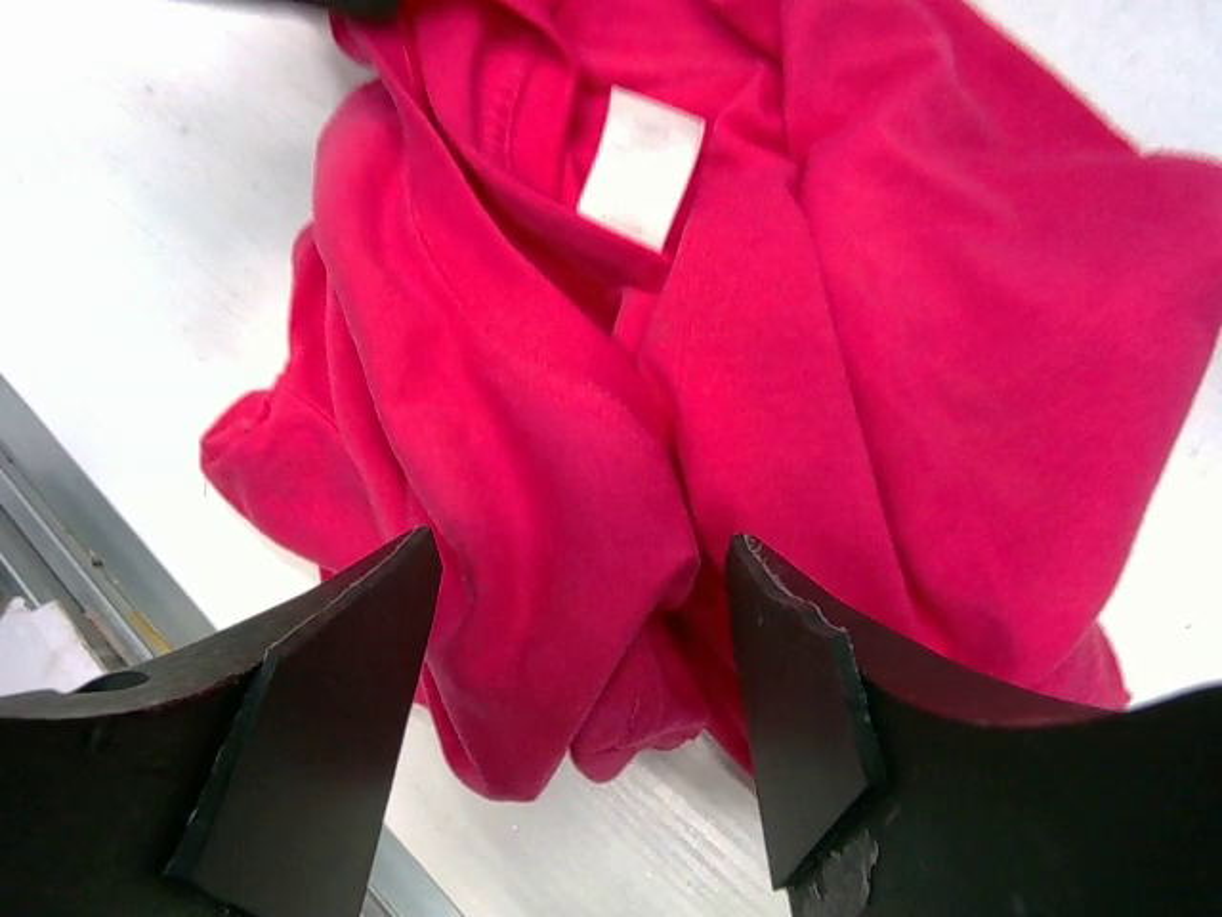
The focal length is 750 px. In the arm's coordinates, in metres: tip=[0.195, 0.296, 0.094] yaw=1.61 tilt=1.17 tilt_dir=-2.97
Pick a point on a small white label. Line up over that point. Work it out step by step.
Small white label: at (646, 153)
Where the gripper would land: (589, 556)
Error right in the picture ≈ 0.009 m
Error up in the picture ≈ 0.104 m
Picture right, in the arm's axes = (cos(yaw), sin(yaw)) = (cos(1.61), sin(1.61)) = (-0.039, 0.999)
Picture up, in the arm's axes = (-sin(yaw), cos(yaw)) = (-0.999, -0.039)
Move = error right * picture right + error up * picture up = 0.009 * (-0.039, 0.999) + 0.104 * (-0.999, -0.039) = (-0.104, 0.005) m
Target = tip + move = (0.195, 0.296) + (-0.104, 0.005) = (0.091, 0.301) m
Distance to move = sqrt((-0.104)^2 + 0.005^2) = 0.104 m
Already lined up (within 0.02 m)? 0.104 >= 0.02, so no
